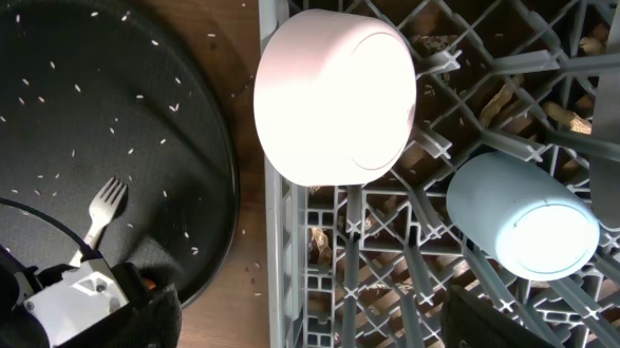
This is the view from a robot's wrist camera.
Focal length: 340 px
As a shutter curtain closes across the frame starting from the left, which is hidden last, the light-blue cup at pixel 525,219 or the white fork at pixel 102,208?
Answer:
The light-blue cup
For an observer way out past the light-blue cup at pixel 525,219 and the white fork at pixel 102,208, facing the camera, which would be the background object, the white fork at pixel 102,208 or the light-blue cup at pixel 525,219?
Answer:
The light-blue cup
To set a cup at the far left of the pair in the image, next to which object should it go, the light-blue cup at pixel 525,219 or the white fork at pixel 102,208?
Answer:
The white fork
